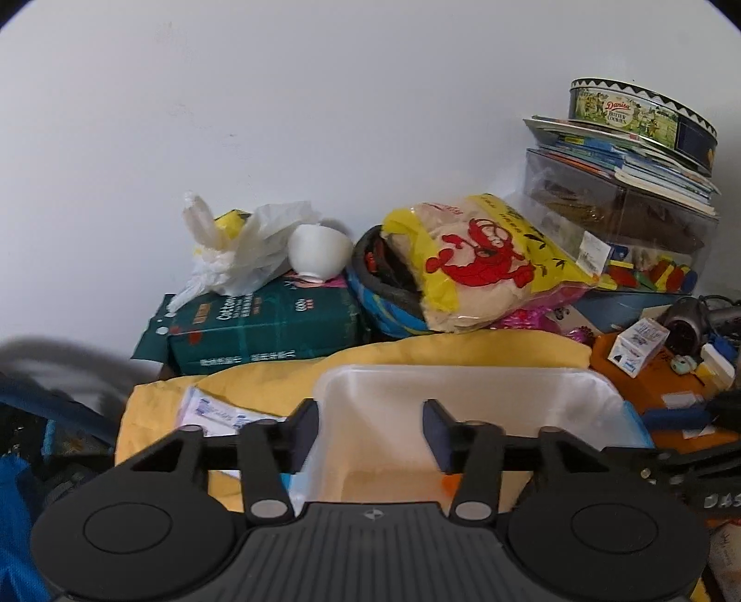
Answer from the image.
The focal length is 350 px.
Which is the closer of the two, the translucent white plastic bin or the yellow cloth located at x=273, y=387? The translucent white plastic bin
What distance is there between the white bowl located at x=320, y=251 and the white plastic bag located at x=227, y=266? 131 millimetres
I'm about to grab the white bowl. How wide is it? 89 millimetres
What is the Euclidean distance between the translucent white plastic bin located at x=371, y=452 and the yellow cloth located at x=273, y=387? 143 millimetres
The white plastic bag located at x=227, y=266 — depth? 398 millimetres
